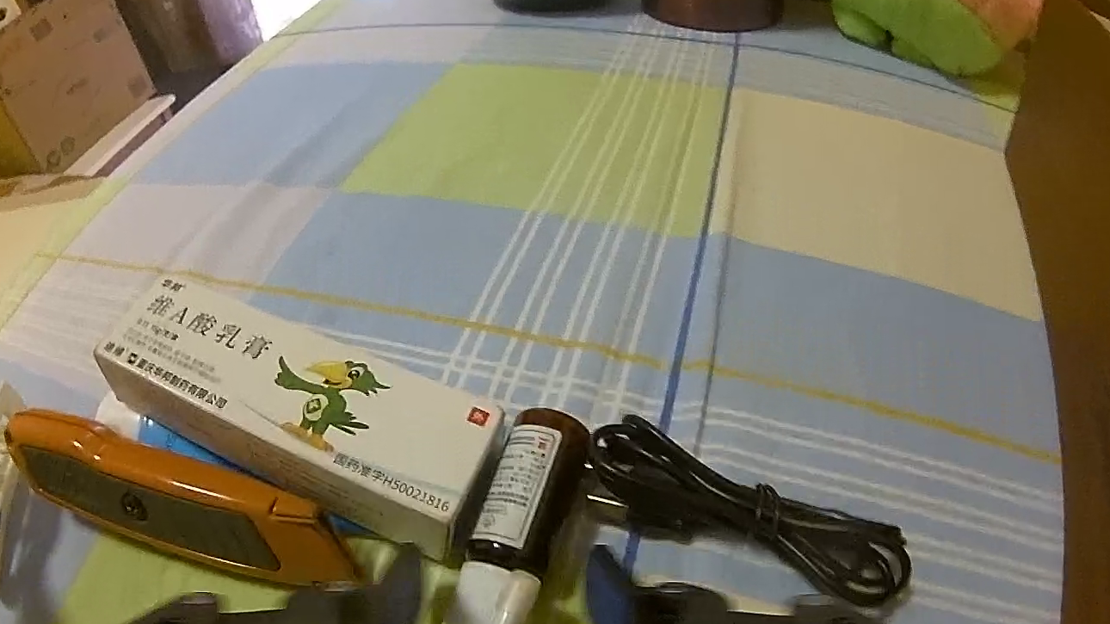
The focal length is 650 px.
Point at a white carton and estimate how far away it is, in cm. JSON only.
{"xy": [391, 448], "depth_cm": 16.6}
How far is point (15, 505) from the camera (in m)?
0.212
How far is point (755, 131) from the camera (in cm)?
29.3
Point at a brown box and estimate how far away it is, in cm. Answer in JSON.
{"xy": [52, 83], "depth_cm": 107.8}
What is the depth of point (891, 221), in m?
0.241
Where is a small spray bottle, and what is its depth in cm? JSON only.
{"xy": [534, 487], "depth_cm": 16.7}
